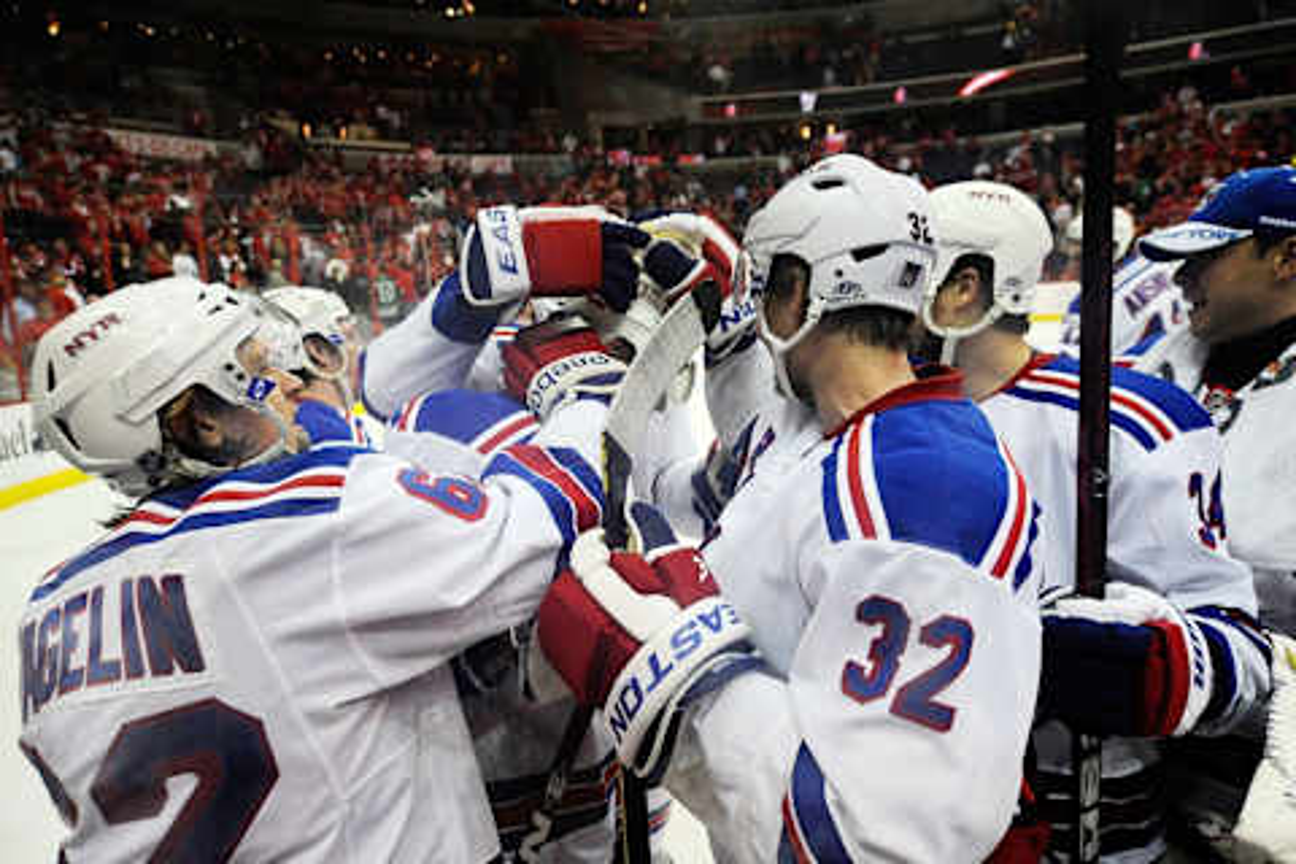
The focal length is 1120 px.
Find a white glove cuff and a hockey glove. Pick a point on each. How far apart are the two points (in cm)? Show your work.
White glove cuff: at (668, 673), depth ≈ 105.0 cm
Hockey glove: at (641, 635), depth ≈ 107.5 cm
Gap across the image ≈ 4.0 cm
Depth gap = 107.5 - 105.0 = 2.5 cm
Distance = √(gap across the image² + depth gap²) = √(4.0² + 2.5²) = 4.7 cm
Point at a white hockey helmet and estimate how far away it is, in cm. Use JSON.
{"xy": [147, 373], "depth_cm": 119.3}
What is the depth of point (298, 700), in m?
1.164
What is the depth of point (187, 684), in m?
1.137
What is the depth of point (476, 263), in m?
1.510
